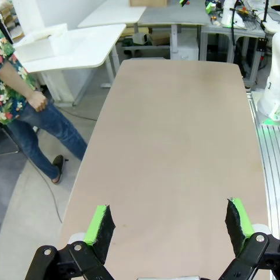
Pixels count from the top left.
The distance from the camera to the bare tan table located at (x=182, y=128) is 74 centimeters.
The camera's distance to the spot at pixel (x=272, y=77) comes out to 78 centimeters.
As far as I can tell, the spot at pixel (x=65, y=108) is 234 centimeters from the camera.
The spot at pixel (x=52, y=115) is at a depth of 121 centimeters.
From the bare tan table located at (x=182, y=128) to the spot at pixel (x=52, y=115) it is 83 centimeters.
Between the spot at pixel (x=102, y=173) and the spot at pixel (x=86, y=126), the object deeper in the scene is the spot at pixel (x=86, y=126).
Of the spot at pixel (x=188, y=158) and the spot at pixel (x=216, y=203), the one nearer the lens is the spot at pixel (x=216, y=203).
